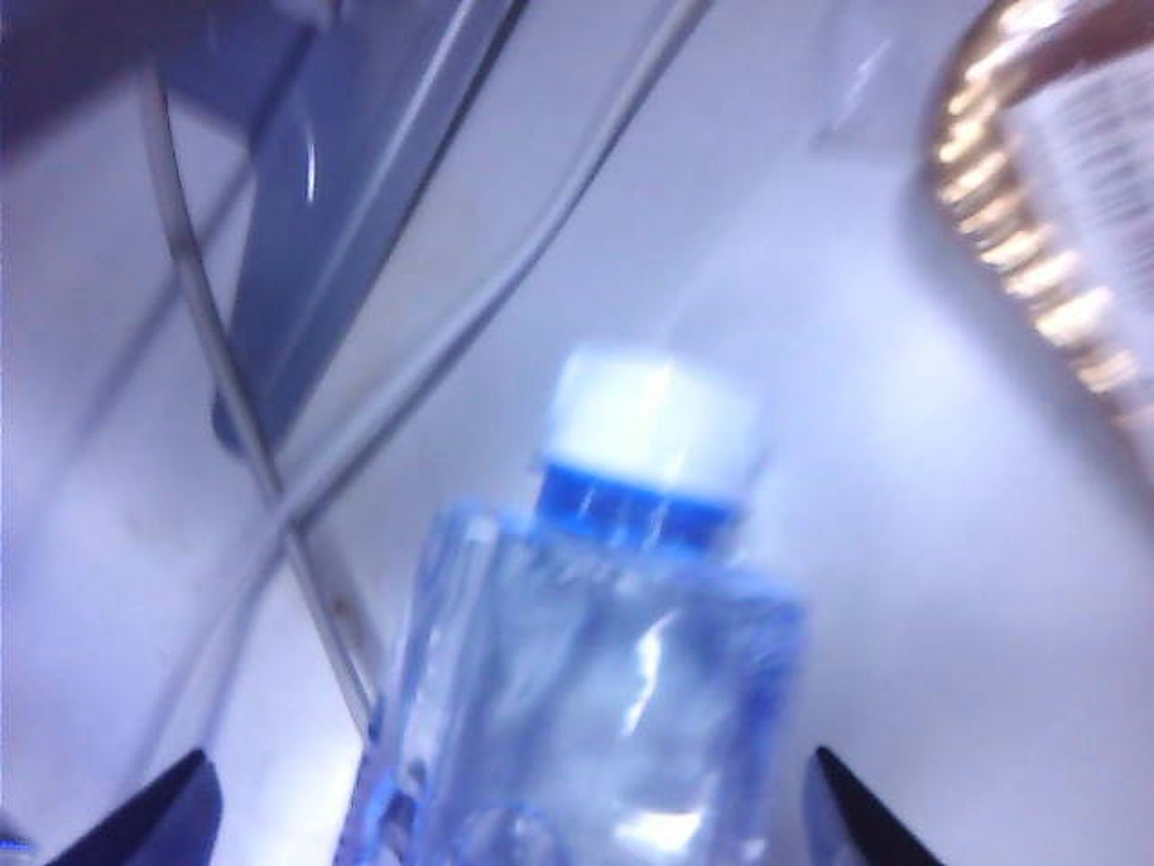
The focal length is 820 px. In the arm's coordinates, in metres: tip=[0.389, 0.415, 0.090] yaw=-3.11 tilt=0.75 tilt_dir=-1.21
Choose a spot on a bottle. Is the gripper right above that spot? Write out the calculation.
Bottle: pixel (599, 672)
Where the gripper would land: (588, 704)
Offset right in the image ≈ 0.001 m
Offset up in the image ≈ 0.004 m
Image right, in the arm's axes = (cos(yaw), sin(yaw)) = (cos(-3.11), sin(-3.11)) = (-1.000, -0.032)
Image up, in the arm's axes = (-sin(yaw), cos(yaw)) = (0.032, -1.000)
Move = offset right × image right + offset up × image up = 0.001 × (-1.000, -0.032) + 0.004 × (0.032, -1.000) = (-0.001, -0.004) m
New position = tip + move = (0.389, 0.415) + (-0.001, -0.004) = (0.388, 0.411) m
Length of the move = √((-0.001)² + (-0.004)²) = 0.004 m
Lined up (within 0.02 m)? 0.004 < 0.02, so yes
